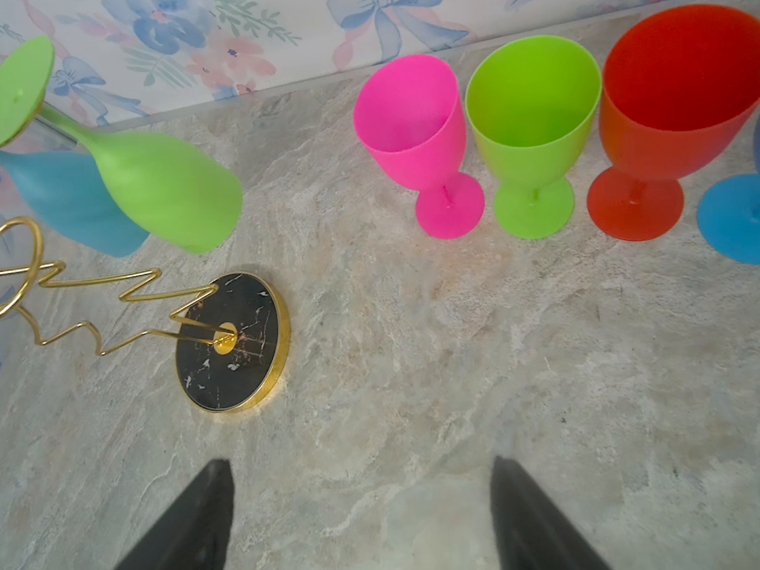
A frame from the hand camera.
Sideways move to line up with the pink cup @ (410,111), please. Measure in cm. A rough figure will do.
5 right

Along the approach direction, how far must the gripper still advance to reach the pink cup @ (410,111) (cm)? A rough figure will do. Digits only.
30

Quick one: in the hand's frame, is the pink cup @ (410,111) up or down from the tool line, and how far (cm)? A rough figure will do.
3 up

